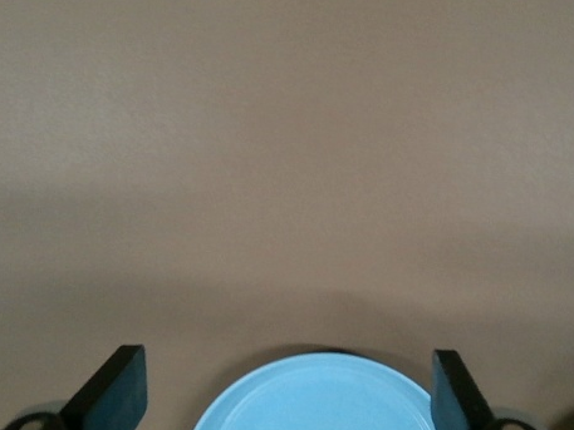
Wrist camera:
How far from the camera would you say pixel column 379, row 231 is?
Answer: The camera is 34.1 cm from pixel column 379, row 231.
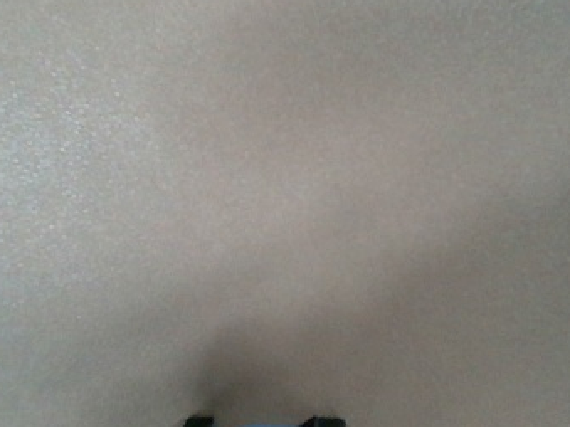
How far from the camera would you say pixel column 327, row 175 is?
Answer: The camera is 14.5 cm from pixel column 327, row 175.
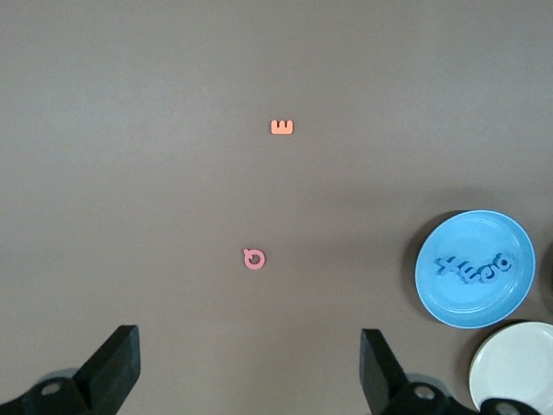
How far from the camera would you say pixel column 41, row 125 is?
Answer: The camera is 56.3 cm from pixel column 41, row 125.
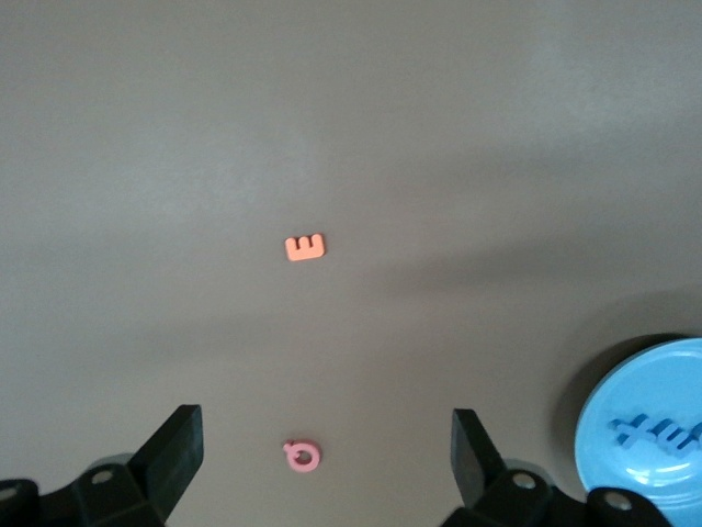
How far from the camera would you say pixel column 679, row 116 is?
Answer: The camera is 34.4 cm from pixel column 679, row 116.
